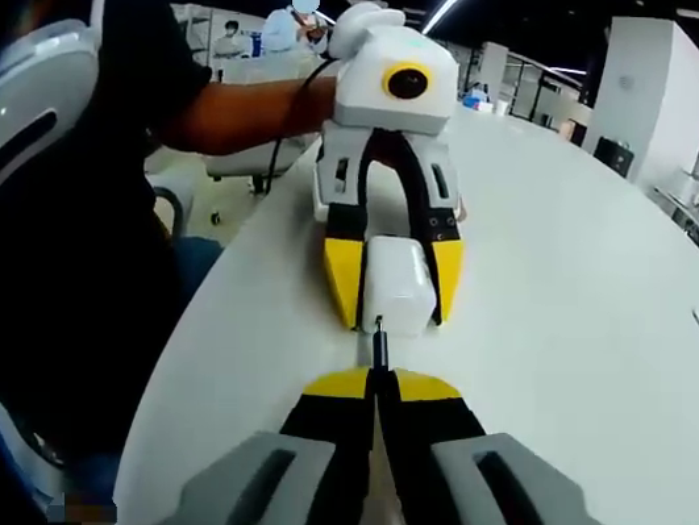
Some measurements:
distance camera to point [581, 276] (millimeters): 215
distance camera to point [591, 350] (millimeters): 146
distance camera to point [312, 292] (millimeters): 181
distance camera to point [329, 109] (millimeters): 259
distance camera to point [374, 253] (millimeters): 159
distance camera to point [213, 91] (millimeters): 260
